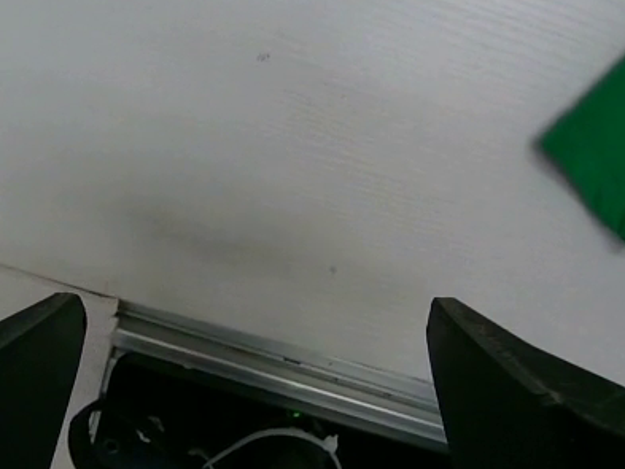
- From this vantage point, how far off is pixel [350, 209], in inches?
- 11.6 in
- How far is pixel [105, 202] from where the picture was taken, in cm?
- 29.3 cm
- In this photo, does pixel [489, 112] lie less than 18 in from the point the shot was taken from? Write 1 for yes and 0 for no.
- 1
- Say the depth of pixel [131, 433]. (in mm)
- 332 mm
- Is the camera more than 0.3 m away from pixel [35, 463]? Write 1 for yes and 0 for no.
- 0
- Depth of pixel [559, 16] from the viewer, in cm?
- 26.7 cm
